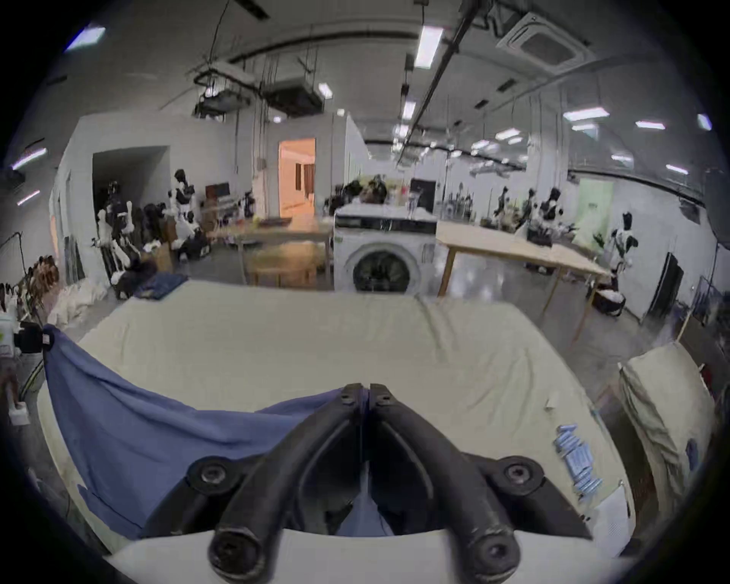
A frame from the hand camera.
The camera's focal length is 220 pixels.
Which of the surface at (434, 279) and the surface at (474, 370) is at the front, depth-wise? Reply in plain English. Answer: Of the surface at (474, 370) and the surface at (434, 279), the one nearer the lens is the surface at (474, 370).
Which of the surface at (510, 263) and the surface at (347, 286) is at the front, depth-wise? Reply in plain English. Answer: Of the surface at (347, 286) and the surface at (510, 263), the one nearer the lens is the surface at (347, 286).
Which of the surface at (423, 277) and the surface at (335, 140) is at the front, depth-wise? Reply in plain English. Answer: Of the surface at (335, 140) and the surface at (423, 277), the one nearer the lens is the surface at (423, 277).
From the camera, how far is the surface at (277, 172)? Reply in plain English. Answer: The surface at (277, 172) appears at a camera distance of 529cm.
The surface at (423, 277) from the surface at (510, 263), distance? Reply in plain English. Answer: The straight-line distance between the surface at (423, 277) and the surface at (510, 263) is 322cm.
